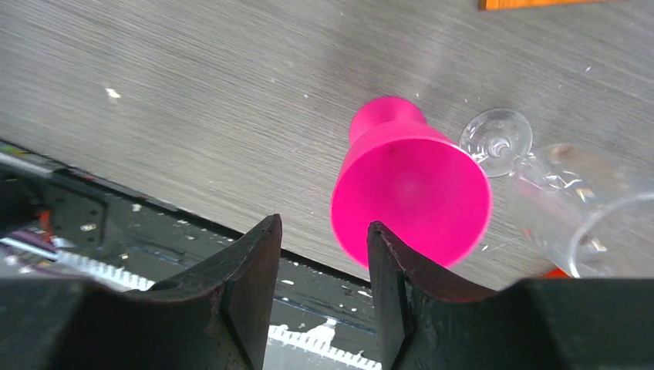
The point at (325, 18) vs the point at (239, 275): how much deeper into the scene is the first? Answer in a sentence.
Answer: The point at (325, 18) is farther from the camera than the point at (239, 275) by 21.0 cm.
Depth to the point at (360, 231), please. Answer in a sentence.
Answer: From the viewpoint of this photo, the point at (360, 231) is 20.0 cm away.
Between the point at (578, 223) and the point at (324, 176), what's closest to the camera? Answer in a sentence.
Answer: Of the point at (578, 223) and the point at (324, 176), the lower depth value goes to the point at (578, 223).
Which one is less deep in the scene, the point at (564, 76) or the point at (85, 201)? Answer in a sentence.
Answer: Comparing the point at (564, 76) with the point at (85, 201), the nearer to the camera is the point at (564, 76).
